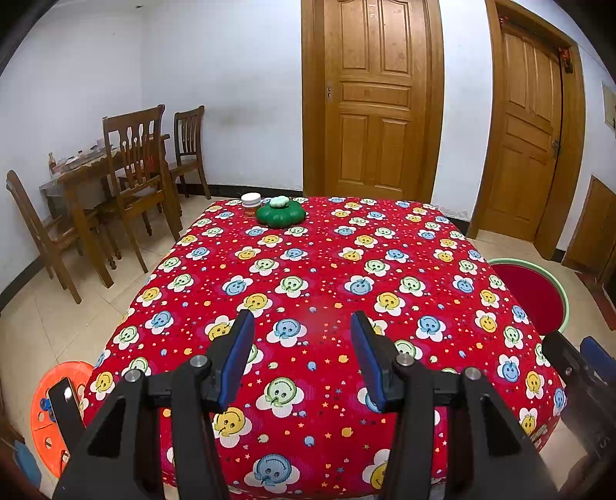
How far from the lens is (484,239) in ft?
4.916

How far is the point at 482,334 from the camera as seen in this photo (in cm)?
21.1

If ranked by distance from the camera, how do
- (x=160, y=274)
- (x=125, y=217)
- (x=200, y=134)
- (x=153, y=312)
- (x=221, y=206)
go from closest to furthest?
(x=153, y=312)
(x=160, y=274)
(x=221, y=206)
(x=125, y=217)
(x=200, y=134)

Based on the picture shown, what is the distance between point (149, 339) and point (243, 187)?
1986mm

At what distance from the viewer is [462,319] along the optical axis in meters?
0.236

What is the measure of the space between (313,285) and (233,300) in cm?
10.2

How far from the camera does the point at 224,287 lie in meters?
0.299

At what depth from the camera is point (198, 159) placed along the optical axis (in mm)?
1884

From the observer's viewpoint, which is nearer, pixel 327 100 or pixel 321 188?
pixel 327 100

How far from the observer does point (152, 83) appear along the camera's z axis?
166.1cm

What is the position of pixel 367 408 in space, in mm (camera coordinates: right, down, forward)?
(52, 130, 164)

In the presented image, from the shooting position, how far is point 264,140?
1719 mm

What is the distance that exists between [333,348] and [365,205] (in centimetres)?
37.8

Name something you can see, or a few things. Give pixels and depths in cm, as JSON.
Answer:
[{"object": "white-capped jar", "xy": [250, 205], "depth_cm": 46.1}, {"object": "green flower-shaped dish", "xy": [281, 215], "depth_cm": 43.1}, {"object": "table", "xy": [385, 246], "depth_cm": 37.7}]

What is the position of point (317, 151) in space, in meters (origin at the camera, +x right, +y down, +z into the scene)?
(0.093, -0.799, 1.722)

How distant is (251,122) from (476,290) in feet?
6.258

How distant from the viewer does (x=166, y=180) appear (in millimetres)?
1298

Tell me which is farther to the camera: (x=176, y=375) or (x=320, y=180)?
(x=320, y=180)
